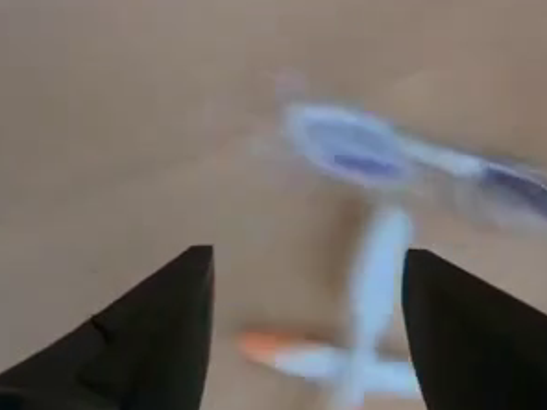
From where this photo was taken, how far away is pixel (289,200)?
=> 15.7 cm
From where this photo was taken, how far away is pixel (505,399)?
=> 7.3 cm
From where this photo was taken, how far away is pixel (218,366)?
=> 16.1 cm
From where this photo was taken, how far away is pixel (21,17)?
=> 11.6 cm
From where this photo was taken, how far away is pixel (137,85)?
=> 13.1 cm
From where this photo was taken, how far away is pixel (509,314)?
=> 8.0 cm
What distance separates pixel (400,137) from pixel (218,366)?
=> 8.0 cm
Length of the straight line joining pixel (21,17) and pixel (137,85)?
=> 2.8 cm
